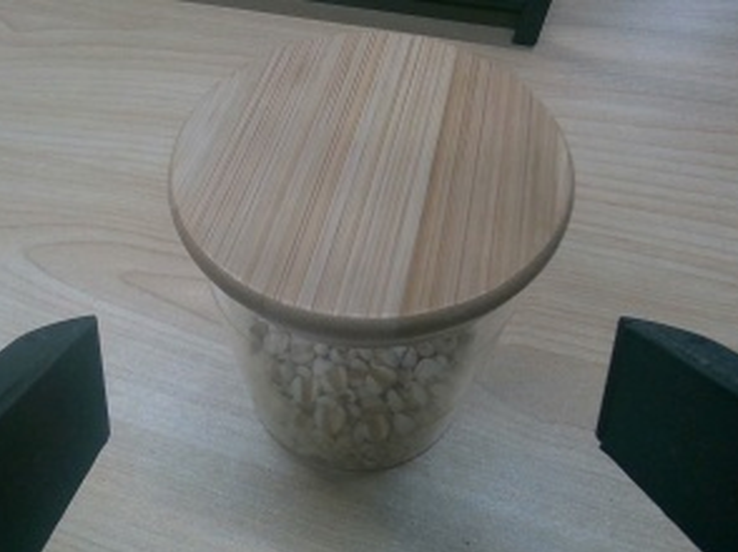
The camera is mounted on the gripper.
<question>Ignore everything else; how wide is the wooden lid?
a: 6.3 centimeters b: 12.5 centimeters</question>
<answer>a</answer>
